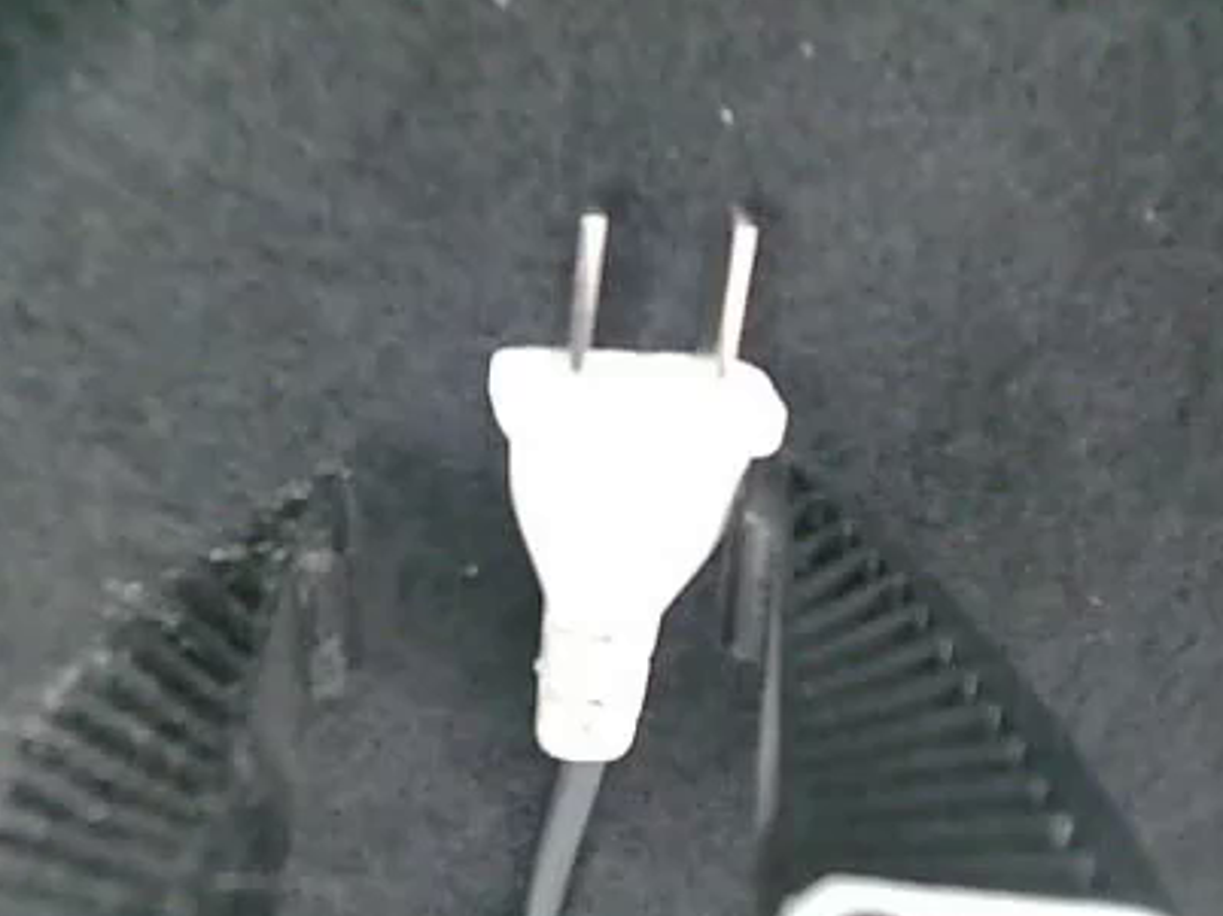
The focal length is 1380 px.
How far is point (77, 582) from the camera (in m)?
0.126
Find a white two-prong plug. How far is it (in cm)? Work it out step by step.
Pixel: (634, 445)
Edges: (513, 497), (746, 465)
Size in pixels = √((746 − 513)² + (497 − 465)²) = 235 px
True size ≈ 2.0 cm
Depth = focal length × true size ÷ size in pixels = 1380 × 2.0 ÷ 235 = 11.7 cm
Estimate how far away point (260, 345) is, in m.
0.119
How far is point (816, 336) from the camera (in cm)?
12.4
